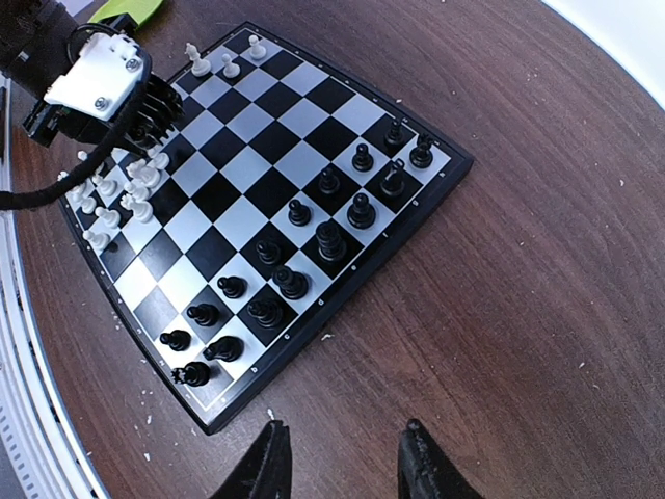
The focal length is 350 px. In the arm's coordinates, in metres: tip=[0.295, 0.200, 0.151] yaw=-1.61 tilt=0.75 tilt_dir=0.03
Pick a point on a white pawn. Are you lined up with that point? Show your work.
White pawn: at (257, 52)
Going straight down, the gripper lands at: (356, 395)
Error right in the image ≈ -0.084 m
Error up in the image ≈ 0.295 m
Image right, in the arm's axes = (cos(yaw), sin(yaw)) = (cos(-1.61), sin(-1.61)) = (-0.039, -0.999)
Image up, in the arm's axes = (-sin(yaw), cos(yaw)) = (0.999, -0.039)
Move = error right × image right + error up × image up = -0.084 × (-0.039, -0.999) + 0.295 × (0.999, -0.039) = (0.298, 0.072) m
New position = tip + move = (0.295, 0.200) + (0.298, 0.072) = (0.593, 0.272) m
Distance to move = √(0.298² + 0.072²) = 0.307 m
Lined up (within 0.02 m)? 0.307 ≥ 0.02, so no
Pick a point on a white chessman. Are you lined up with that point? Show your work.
White chessman: at (202, 67)
Going straight down, the gripper lands at: (356, 395)
Error right in the image ≈ -0.137 m
Error up in the image ≈ 0.284 m
Image right, in the arm's axes = (cos(yaw), sin(yaw)) = (cos(-1.61), sin(-1.61)) = (-0.039, -0.999)
Image up, in the arm's axes = (-sin(yaw), cos(yaw)) = (0.999, -0.039)
Move = error right × image right + error up × image up = -0.137 × (-0.039, -0.999) + 0.284 × (0.999, -0.039) = (0.289, 0.126) m
New position = tip + move = (0.295, 0.200) + (0.289, 0.126) = (0.584, 0.326) m
Distance to move = √(0.289² + 0.126²) = 0.315 m
Lined up (within 0.02 m)? 0.315 ≥ 0.02, so no
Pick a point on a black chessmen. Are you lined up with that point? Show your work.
Black chessmen: at (227, 348)
Going straight down, the gripper lands at: (356, 395)
Error right in the image ≈ -0.079 m
Error up in the image ≈ 0.031 m
Image right, in the arm's axes = (cos(yaw), sin(yaw)) = (cos(-1.61), sin(-1.61)) = (-0.039, -0.999)
Image up, in the arm's axes = (-sin(yaw), cos(yaw)) = (0.999, -0.039)
Move = error right × image right + error up × image up = -0.079 × (-0.039, -0.999) + 0.031 × (0.999, -0.039) = (0.034, 0.078) m
New position = tip + move = (0.295, 0.200) + (0.034, 0.078) = (0.329, 0.278) m
Distance to move = √(0.034² + 0.078²) = 0.085 m
Lined up (within 0.02 m)? 0.085 ≥ 0.02, so no
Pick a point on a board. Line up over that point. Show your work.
Board: at (255, 139)
Going straight down, the gripper lands at: (356, 395)
Error right in the image ≈ -0.075 m
Error up in the image ≈ 0.192 m
Image right, in the arm's axes = (cos(yaw), sin(yaw)) = (cos(-1.61), sin(-1.61)) = (-0.039, -0.999)
Image up, in the arm's axes = (-sin(yaw), cos(yaw)) = (0.999, -0.039)
Move = error right × image right + error up × image up = -0.075 × (-0.039, -0.999) + 0.192 × (0.999, -0.039) = (0.195, 0.067) m
New position = tip + move = (0.295, 0.200) + (0.195, 0.067) = (0.490, 0.267) m
Distance to move = √(0.195² + 0.067²) = 0.206 m
Lined up before the move (within 0.02 m)? 0.206 ≥ 0.02, so no
